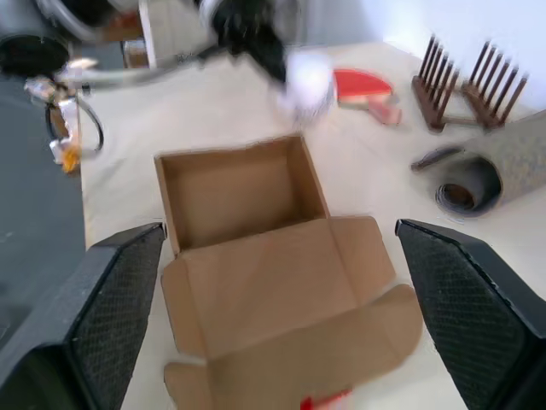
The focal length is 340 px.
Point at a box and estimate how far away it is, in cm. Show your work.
Location: (264, 269)
Endpoints: (162, 277), (392, 268)
Span in pixels = sqrt((392 - 162)^2 + (277 - 268)^2) = 230 px
Actual span ≈ 19.9 cm
Depth = focal length * actual span / span in pixels = 340 * 19.9 / 230 = 29.4 cm
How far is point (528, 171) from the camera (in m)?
0.37
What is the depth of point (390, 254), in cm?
35.7
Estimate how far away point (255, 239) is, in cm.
29.5
